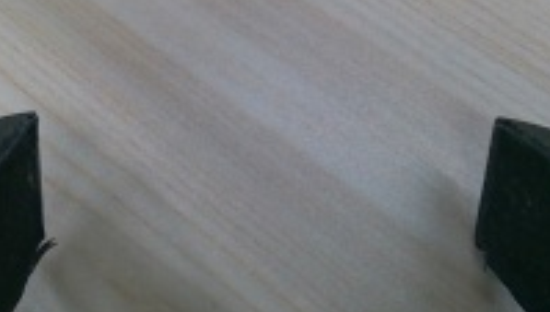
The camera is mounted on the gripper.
If I'm looking through this camera, how far away is point (189, 164)? No need to be exact. Reply in plain English. -> Roughly 5 inches.
How far into the scene is point (266, 225), counting from the camera? No need to be exact. Reply in plain English. -> Point (266, 225) sits about 4 inches away.
Depth reading at point (134, 258)? No need to be exact. Reply in plain English. -> Somewhere near 4 inches.
Point (385, 15) — depth? No need to be exact. Reply in plain English. -> Point (385, 15) sits about 5 inches away.
